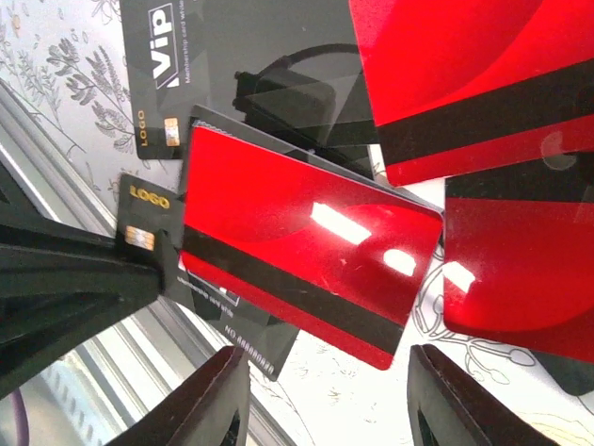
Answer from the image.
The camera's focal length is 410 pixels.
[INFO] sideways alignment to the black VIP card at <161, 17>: 68mm to the left
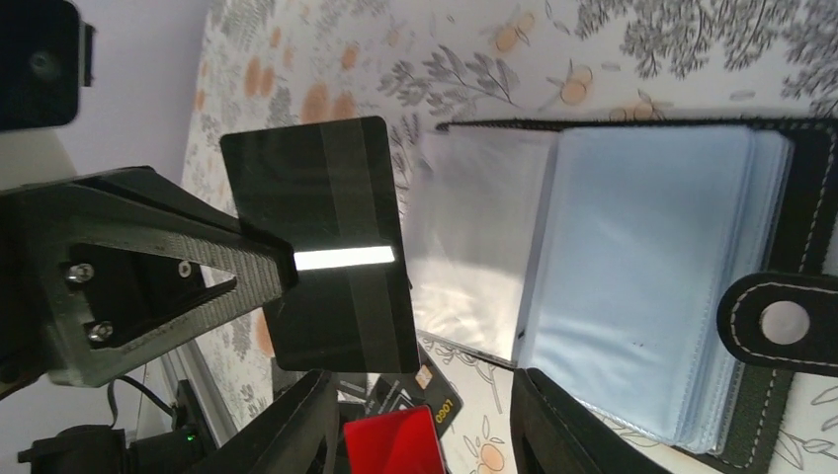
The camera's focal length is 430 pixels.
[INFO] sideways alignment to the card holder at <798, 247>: 99mm to the right
